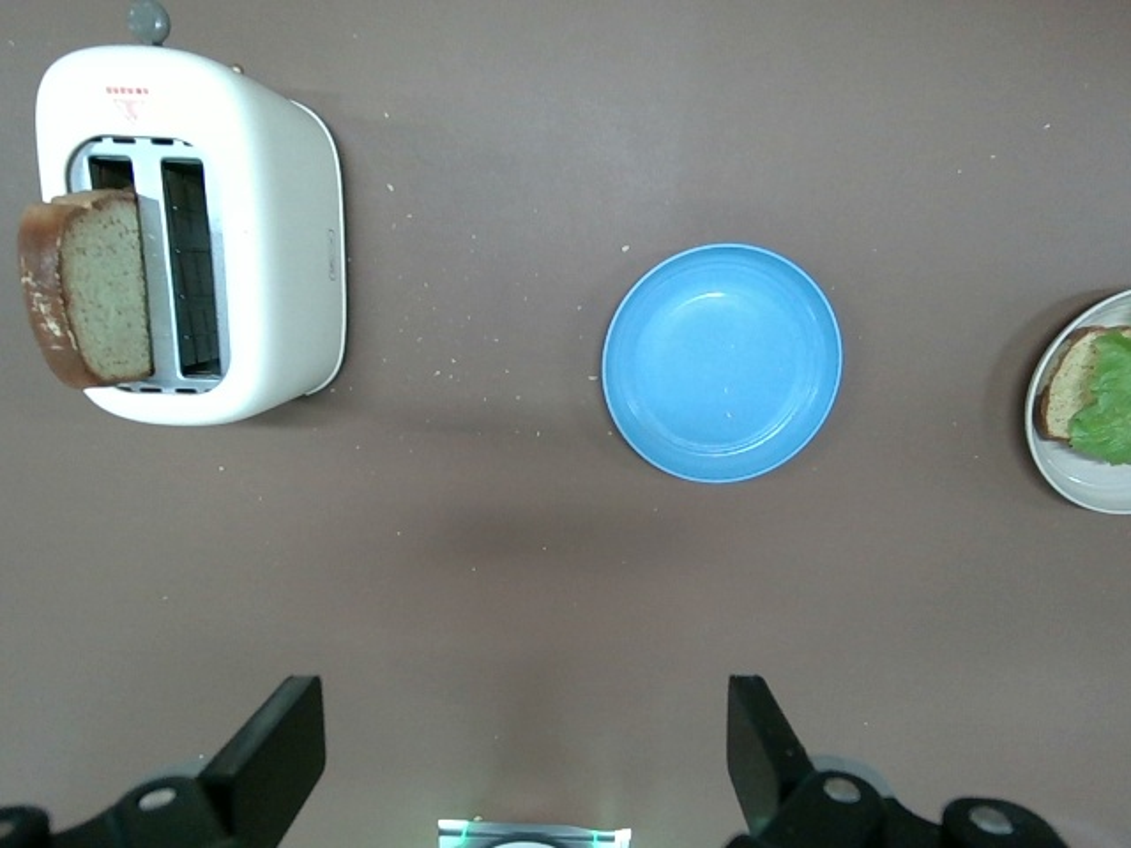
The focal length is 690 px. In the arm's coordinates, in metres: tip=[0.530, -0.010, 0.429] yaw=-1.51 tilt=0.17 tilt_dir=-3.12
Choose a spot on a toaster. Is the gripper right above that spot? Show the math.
Toaster: pixel (230, 166)
Spot straight below the gripper: (562, 373)
Offset right in the picture ~ -0.187 m
Offset up in the picture ~ 0.154 m
Picture right, in the arm's axes = (cos(yaw), sin(yaw)) = (cos(-1.51), sin(-1.51)) = (0.061, -0.998)
Picture up, in the arm's axes = (-sin(yaw), cos(yaw)) = (0.998, 0.061)
Move = offset right * picture right + offset up * picture up = -0.187 * (0.061, -0.998) + 0.154 * (0.998, 0.061) = (0.142, 0.196) m
New position = tip + move = (0.530, -0.010) + (0.142, 0.196) = (0.672, 0.186) m
Distance to move = sqrt(0.142**2 + 0.196**2) = 0.242 m
Lined up (within 0.02 m)? 0.242 >= 0.02, so no
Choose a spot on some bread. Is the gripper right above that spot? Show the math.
Bread: pixel (80, 239)
Spot straight below the gripper: (562, 373)
Offset right in the picture ~ -0.246 m
Offset up in the picture ~ 0.113 m
Picture right, in the arm's axes = (cos(yaw), sin(yaw)) = (cos(-1.51), sin(-1.51)) = (0.061, -0.998)
Picture up, in the arm's axes = (-sin(yaw), cos(yaw)) = (0.998, 0.061)
Move = offset right * picture right + offset up * picture up = -0.246 * (0.061, -0.998) + 0.113 * (0.998, 0.061) = (0.098, 0.252) m
New position = tip + move = (0.530, -0.010) + (0.098, 0.252) = (0.628, 0.242) m
Distance to move = sqrt(0.098**2 + 0.252**2) = 0.270 m
Lined up (within 0.02 m)? 0.270 >= 0.02, so no
